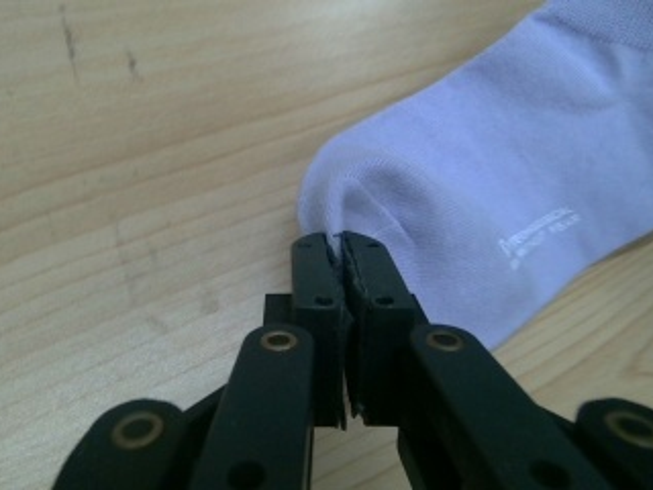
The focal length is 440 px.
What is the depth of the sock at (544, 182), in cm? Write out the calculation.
Real size: about 8.4 cm
Opposite edges: (469, 64), (594, 261)
Size in pixels = sqrt((594 - 469)^2 + (261 - 64)^2) = 233 px
Distance = focal length * real size / size in pixels = 440 * 8.4 / 233 = 15.9 cm
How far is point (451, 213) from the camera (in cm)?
12.9
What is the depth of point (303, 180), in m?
0.151
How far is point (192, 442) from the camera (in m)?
0.061
